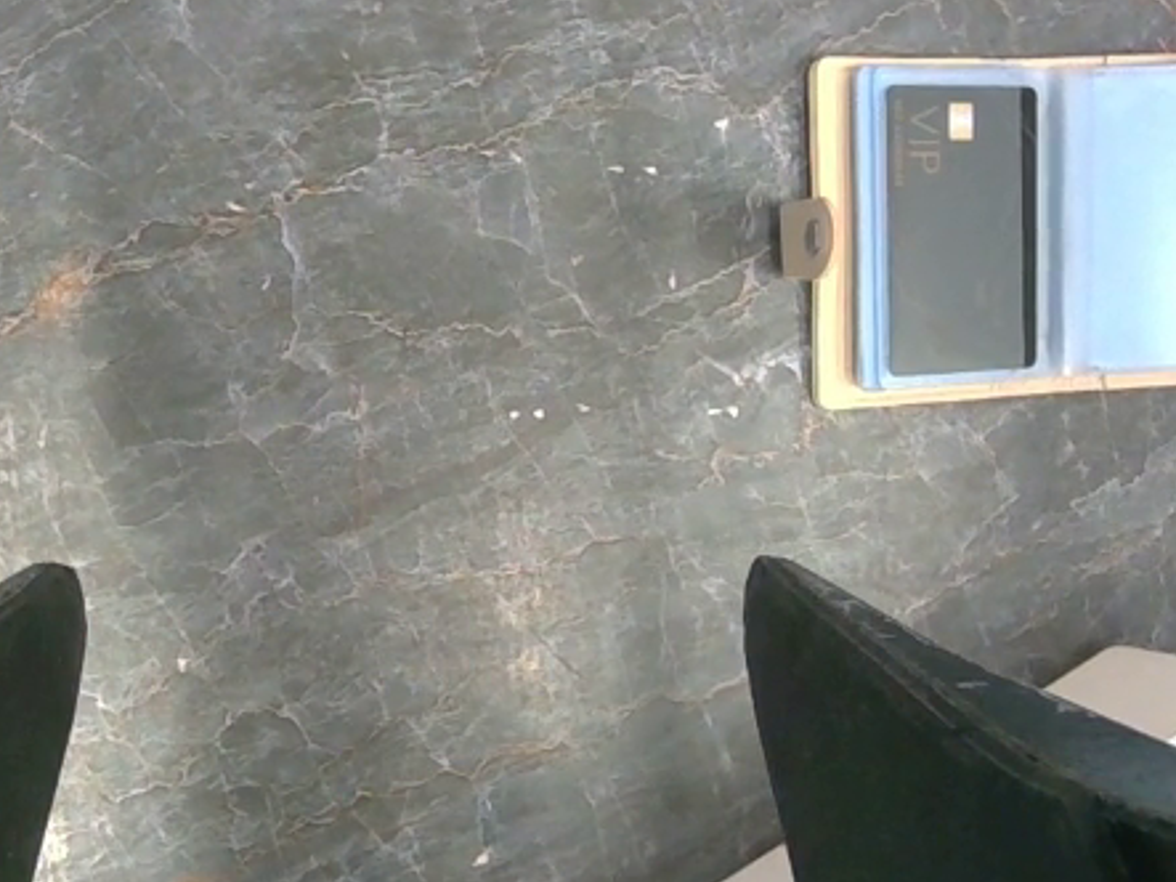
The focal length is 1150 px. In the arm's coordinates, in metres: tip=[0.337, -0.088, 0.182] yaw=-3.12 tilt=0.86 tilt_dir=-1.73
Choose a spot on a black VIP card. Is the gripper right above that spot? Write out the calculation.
Black VIP card: pixel (956, 128)
Spot straight below the gripper: (292, 486)
Error right in the image ≈ 0.199 m
Error up in the image ≈ 0.103 m
Image right, in the arm's axes = (cos(yaw), sin(yaw)) = (cos(-3.12), sin(-3.12)) = (-1.000, -0.022)
Image up, in the arm's axes = (-sin(yaw), cos(yaw)) = (0.022, -1.000)
Move = error right × image right + error up × image up = 0.199 × (-1.000, -0.022) + 0.103 × (0.022, -1.000) = (-0.197, -0.107) m
New position = tip + move = (0.337, -0.088) + (-0.197, -0.107) = (0.140, -0.195) m
Length of the move = √((-0.197)² + (-0.107)²) = 0.224 m
Lined up (within 0.02 m)? 0.224 ≥ 0.02, so no
